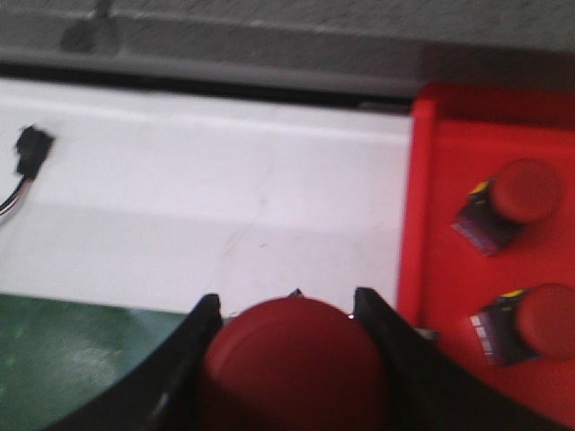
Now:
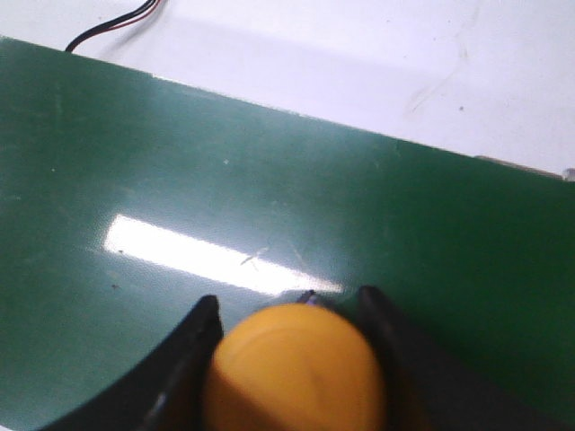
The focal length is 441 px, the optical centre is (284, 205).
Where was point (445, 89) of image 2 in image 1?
[250, 231]
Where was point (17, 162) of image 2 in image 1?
out of view
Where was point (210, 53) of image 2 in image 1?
[66, 230]
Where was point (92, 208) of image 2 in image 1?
out of view
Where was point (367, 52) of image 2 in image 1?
[190, 210]
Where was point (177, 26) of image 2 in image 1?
[37, 211]
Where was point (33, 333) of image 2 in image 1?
out of view
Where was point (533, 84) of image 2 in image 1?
[313, 218]
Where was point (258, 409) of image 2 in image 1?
moved
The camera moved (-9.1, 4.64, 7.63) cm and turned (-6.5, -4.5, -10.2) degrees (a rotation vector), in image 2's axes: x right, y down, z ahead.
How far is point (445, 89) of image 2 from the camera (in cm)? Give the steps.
In image 1: (250, 231)
Lens distortion: small
With the camera's turn undone = (250, 231) rotated by (6.5, 4.5, 10.2) degrees = (285, 178)
Disparity in x = 285 - 445 = -160 px
Pixels from centre = 285 - 284 = 1 px
Depth = (focal length * move right - pixels from centre * move ahead) / disparity = (441 * (-9.1) - 1 * 7.63) / (-160) = (-4013.1 - 7.63) / (-160) = -4020.73 / (-160) = 25.1 cm
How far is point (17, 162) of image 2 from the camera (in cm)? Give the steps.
In image 1: out of view, so can't triangulate
Depth by eye ~ 18.5 cm
